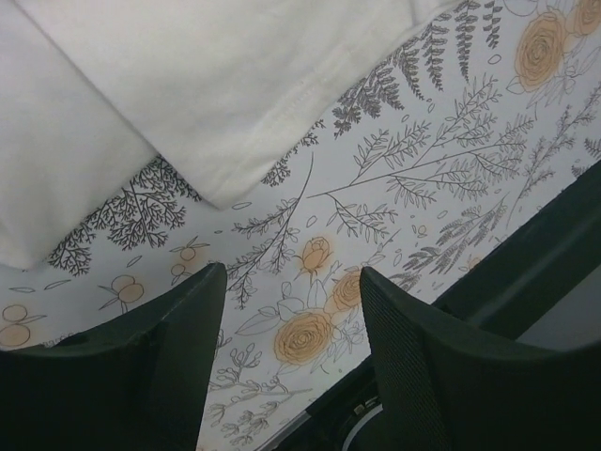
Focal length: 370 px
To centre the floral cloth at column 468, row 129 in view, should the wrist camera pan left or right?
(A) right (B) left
(A) right

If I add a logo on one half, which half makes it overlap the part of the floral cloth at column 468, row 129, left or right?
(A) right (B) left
(A) right

